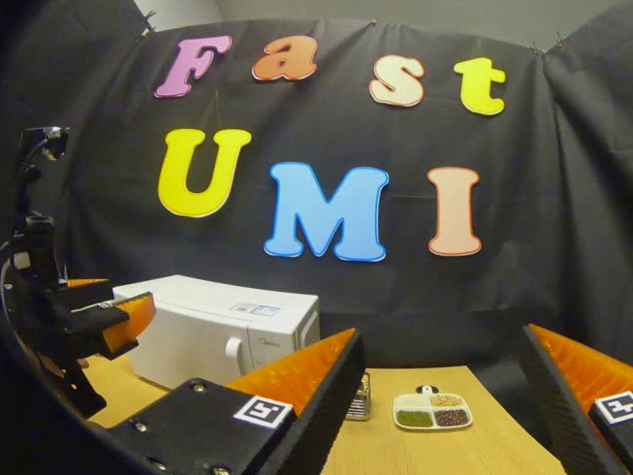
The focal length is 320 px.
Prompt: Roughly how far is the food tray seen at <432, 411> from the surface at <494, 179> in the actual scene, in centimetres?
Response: 78.0 centimetres.

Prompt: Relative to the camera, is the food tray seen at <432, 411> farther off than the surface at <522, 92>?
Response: No.

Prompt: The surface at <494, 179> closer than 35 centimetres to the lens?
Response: No.

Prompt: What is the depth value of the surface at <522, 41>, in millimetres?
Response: 850 millimetres.

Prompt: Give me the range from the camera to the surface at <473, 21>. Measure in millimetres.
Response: 1209 millimetres.

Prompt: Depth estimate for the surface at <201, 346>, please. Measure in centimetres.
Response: 52.0 centimetres.

